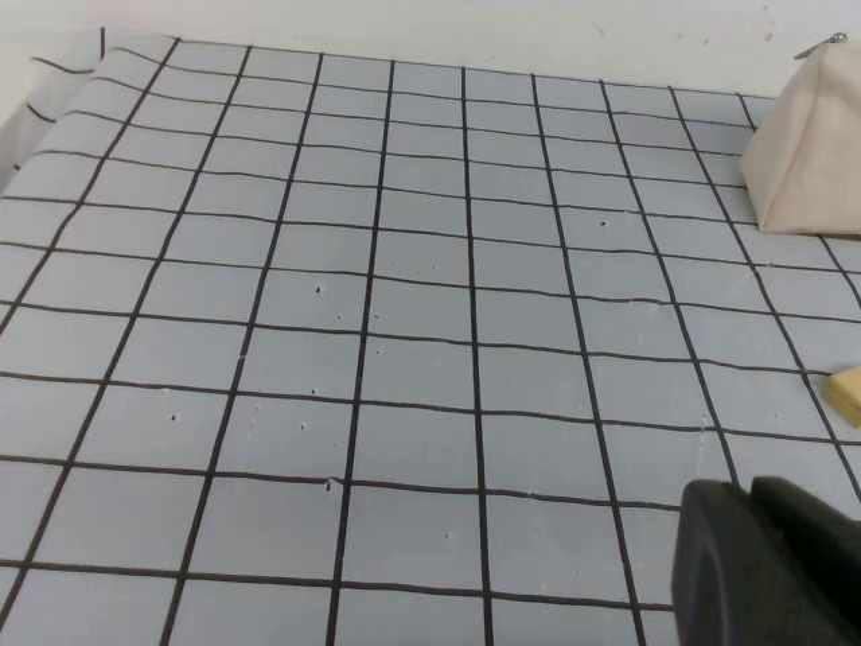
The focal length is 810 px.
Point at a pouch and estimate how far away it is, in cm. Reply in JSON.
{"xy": [807, 162], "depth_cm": 42.3}
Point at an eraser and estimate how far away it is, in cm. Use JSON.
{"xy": [845, 395], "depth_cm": 34.8}
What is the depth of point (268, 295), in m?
0.371
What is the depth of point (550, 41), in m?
0.569
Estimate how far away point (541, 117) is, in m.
0.534
